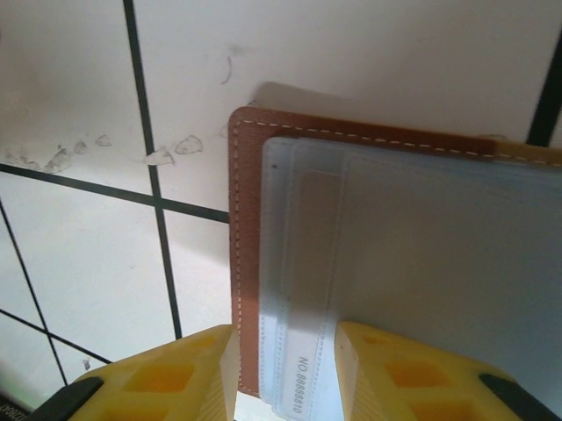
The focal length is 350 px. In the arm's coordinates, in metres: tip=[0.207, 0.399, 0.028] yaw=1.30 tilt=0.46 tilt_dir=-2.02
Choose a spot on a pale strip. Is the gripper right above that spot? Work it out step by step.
Pale strip: at (303, 289)
Where the gripper would land: (299, 325)
Error right in the image ≈ 0.002 m
Error up in the image ≈ 0.013 m
Image right, in the arm's axes = (cos(yaw), sin(yaw)) = (cos(1.30), sin(1.30)) = (0.267, 0.964)
Image up, in the arm's axes = (-sin(yaw), cos(yaw)) = (-0.964, 0.267)
Move = error right × image right + error up × image up = 0.002 × (0.267, 0.964) + 0.013 × (-0.964, 0.267) = (-0.012, 0.005) m
Goal = tip + move = (0.207, 0.399) + (-0.012, 0.005) = (0.195, 0.404) m
Length of the move = √((-0.012)² + 0.005²) = 0.013 m
Lined up (within 0.02 m)? 0.013 < 0.02, so yes
